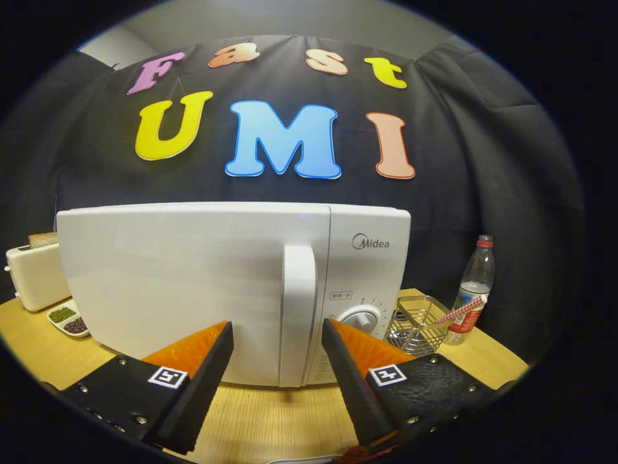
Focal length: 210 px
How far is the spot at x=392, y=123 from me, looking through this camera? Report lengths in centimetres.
62.2 cm.
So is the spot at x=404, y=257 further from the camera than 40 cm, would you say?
No.
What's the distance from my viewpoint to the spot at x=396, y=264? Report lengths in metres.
0.155 m.
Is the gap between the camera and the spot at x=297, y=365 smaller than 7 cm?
No.
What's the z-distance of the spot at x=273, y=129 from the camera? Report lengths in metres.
0.564 m.
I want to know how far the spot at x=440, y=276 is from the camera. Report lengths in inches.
24.8 in.
